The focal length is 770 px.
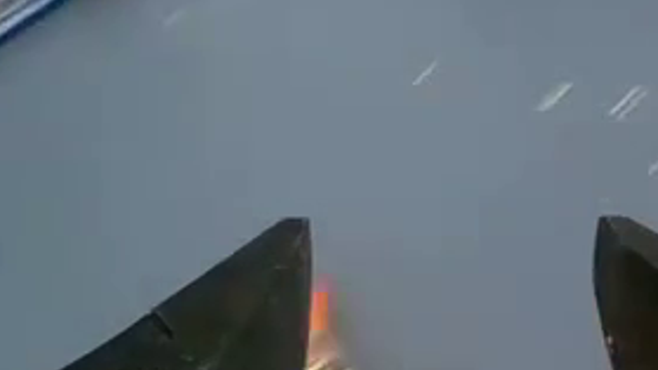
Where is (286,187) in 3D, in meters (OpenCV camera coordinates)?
(-0.017, 0.000, 0.326)

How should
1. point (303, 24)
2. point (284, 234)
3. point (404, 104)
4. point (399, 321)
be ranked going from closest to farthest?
point (284, 234) → point (399, 321) → point (404, 104) → point (303, 24)

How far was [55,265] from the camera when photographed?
356 millimetres

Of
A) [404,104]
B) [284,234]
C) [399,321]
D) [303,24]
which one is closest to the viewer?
[284,234]

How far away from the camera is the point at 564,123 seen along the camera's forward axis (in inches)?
11.33

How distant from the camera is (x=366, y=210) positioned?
305mm

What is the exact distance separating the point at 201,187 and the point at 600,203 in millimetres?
169

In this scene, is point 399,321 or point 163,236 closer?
point 399,321

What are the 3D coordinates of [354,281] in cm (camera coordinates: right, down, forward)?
(1.0, 3.6, 29.4)

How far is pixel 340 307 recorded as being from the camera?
0.959ft

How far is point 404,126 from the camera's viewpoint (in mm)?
316

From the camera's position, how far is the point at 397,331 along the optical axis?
0.279 meters

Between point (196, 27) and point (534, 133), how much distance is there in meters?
0.186

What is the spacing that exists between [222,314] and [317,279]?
226mm

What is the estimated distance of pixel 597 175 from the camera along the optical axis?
27.4 cm

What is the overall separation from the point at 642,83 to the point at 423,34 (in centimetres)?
9.7

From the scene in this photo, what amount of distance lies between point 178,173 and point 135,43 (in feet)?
0.296

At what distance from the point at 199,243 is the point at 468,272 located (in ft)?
0.383

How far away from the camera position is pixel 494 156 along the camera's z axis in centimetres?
29.3

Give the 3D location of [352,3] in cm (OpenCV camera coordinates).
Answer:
(1.2, -8.6, 35.8)

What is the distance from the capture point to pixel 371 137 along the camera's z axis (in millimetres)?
320

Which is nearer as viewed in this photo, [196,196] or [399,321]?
[399,321]

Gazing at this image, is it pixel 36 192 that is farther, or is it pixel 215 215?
pixel 36 192
